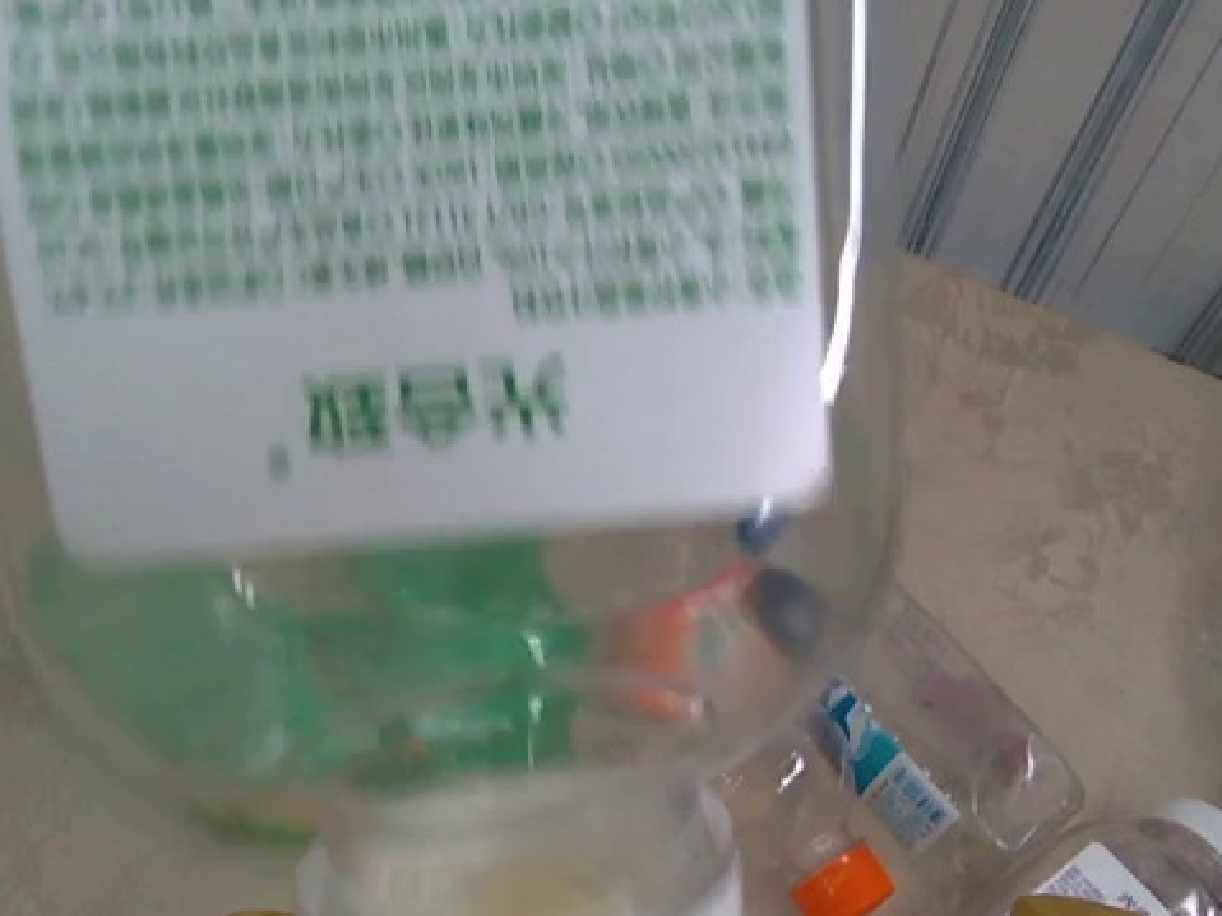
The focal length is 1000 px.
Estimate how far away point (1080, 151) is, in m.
0.579
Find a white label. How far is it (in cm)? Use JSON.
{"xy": [381, 256], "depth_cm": 6.2}
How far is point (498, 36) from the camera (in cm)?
6.0
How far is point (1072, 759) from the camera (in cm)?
39.8
